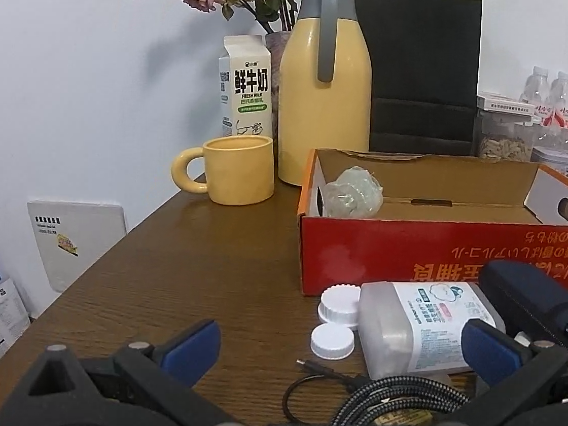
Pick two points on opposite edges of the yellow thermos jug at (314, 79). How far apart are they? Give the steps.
Actual size ≈ 12.9 cm
Edge pixels: (280, 79), (371, 81)
Apparent size = sqrt((371 - 280)^2 + (81 - 79)^2) = 91 px
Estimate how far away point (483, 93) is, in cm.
66.8
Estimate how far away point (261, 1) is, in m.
0.567
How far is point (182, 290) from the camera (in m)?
0.304
